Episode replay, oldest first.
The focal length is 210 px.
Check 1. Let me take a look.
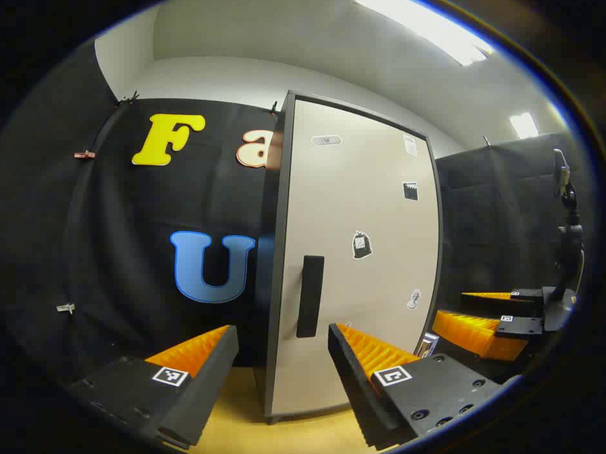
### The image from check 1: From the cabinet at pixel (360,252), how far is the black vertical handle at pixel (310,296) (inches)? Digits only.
5.1

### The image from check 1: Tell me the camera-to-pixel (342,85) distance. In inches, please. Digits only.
45.2

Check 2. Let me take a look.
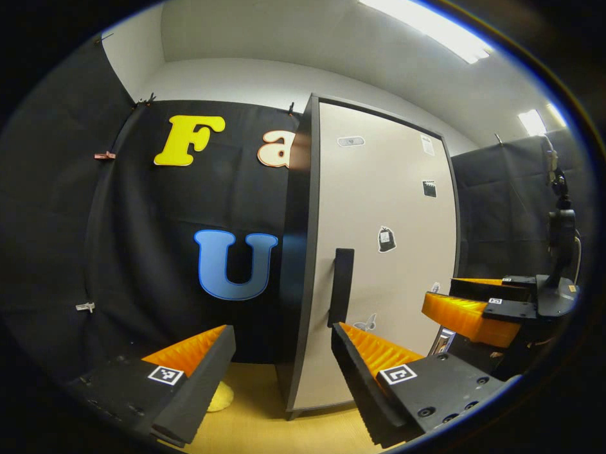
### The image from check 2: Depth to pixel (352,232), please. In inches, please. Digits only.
13.9

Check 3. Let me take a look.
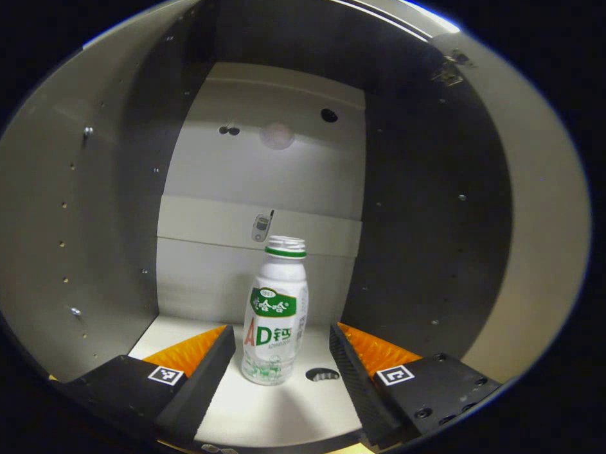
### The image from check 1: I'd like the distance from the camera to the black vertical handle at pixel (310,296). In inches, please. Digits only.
11.3

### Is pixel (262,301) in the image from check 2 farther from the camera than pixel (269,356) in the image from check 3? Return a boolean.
True

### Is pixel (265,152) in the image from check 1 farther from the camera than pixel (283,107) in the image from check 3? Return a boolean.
True

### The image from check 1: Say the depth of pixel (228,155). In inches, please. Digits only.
31.0

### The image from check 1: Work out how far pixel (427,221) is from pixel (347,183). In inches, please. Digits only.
8.7

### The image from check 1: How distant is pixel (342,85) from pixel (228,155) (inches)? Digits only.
43.1

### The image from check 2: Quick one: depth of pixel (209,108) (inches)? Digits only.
30.7

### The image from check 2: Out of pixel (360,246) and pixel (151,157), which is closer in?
pixel (360,246)

